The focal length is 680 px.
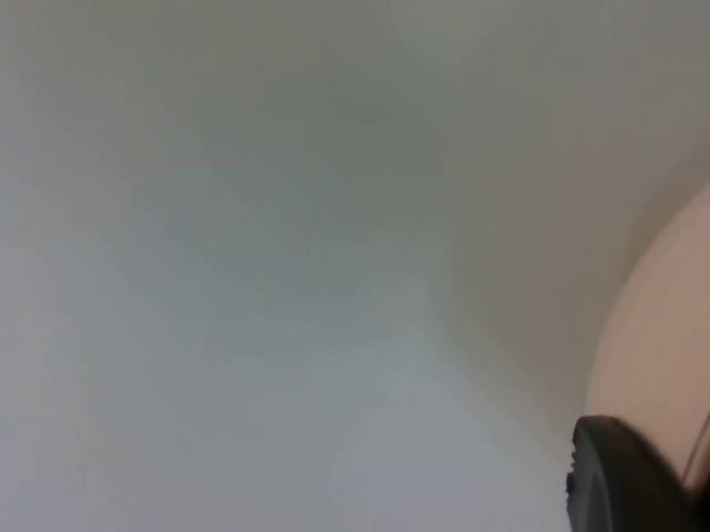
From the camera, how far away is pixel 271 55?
17.3 cm

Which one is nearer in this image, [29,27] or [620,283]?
[29,27]

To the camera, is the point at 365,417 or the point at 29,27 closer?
the point at 29,27

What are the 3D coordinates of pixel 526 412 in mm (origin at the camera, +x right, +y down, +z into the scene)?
(48, 39, 197)

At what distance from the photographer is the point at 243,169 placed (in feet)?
0.582

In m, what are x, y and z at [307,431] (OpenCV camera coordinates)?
(-0.015, 0.044, 0.193)

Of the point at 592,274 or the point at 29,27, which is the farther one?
the point at 592,274

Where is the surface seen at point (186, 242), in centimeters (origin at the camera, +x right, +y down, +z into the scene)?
(-4.6, -0.9, 18.0)

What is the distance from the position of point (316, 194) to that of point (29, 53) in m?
0.078

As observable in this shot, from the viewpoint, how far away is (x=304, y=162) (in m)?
0.178

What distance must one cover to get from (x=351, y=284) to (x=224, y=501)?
0.072 metres

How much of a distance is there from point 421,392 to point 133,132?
0.104 metres

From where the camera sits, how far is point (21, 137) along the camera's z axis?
172 millimetres

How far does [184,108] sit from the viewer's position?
173 millimetres

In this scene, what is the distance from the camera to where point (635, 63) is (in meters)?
0.179

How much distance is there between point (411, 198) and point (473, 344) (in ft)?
0.147

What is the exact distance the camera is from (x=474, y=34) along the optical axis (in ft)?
0.577

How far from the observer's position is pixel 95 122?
17.2cm

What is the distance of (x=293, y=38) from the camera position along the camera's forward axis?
17.3cm

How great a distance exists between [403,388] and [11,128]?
0.122 metres

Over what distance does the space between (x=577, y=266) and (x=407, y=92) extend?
66mm
